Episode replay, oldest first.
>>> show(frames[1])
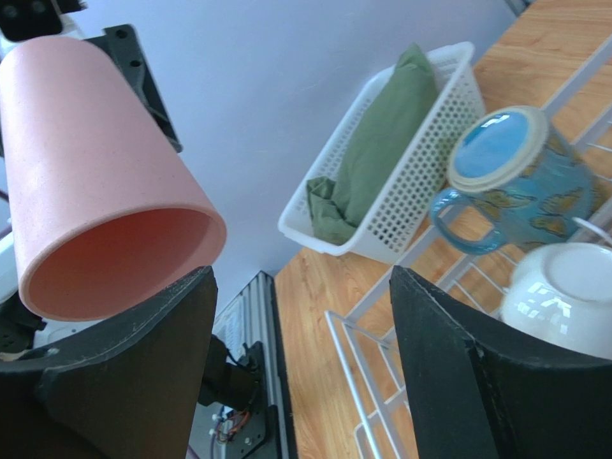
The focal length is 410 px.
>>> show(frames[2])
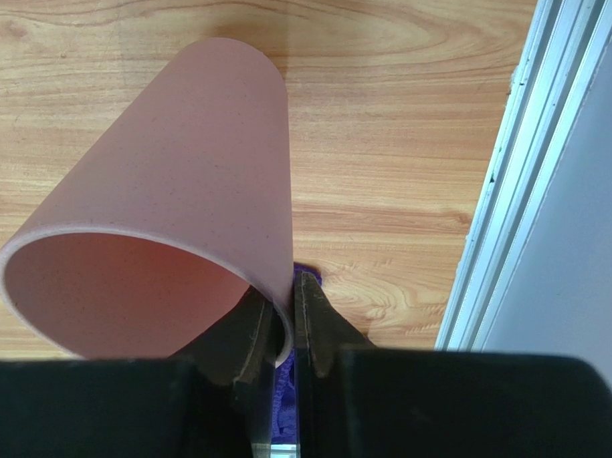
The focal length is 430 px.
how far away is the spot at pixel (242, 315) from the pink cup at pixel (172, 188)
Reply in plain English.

Straight-line distance, the pink cup at pixel (172, 188) to the spot at pixel (242, 315): 4 centimeters.

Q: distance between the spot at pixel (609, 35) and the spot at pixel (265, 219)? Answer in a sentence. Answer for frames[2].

The real-world distance between the spot at pixel (609, 35) and the spot at pixel (265, 219) is approximately 27 centimeters.

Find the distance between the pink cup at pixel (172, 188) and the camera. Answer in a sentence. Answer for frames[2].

The depth of the pink cup at pixel (172, 188) is 11 centimeters.

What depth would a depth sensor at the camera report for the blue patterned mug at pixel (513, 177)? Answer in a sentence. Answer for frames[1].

As far as I can tell, the blue patterned mug at pixel (513, 177) is 29 centimeters from the camera.

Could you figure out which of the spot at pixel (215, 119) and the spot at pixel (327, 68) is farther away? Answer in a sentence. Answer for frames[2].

Ranking the spot at pixel (215, 119) and the spot at pixel (327, 68) by depth, the farther comes out as the spot at pixel (327, 68).

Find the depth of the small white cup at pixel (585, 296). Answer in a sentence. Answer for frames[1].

The depth of the small white cup at pixel (585, 296) is 26 centimeters.

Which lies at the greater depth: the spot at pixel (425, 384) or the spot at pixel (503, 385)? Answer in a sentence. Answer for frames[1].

Of the spot at pixel (425, 384) and the spot at pixel (503, 385), the one farther from the camera is the spot at pixel (425, 384).

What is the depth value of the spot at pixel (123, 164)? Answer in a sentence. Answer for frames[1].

From where the picture was taken, the spot at pixel (123, 164) is about 15 centimeters away.

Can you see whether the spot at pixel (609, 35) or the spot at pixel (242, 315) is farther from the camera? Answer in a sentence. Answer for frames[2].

For the spot at pixel (609, 35) versus the spot at pixel (242, 315), the deeper object is the spot at pixel (609, 35).

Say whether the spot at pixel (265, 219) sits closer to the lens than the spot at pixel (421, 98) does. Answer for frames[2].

Yes.

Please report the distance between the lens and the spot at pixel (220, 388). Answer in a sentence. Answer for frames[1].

The spot at pixel (220, 388) has a depth from the camera of 63 centimeters.

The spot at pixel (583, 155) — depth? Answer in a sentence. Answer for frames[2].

The spot at pixel (583, 155) is at a depth of 29 centimeters.

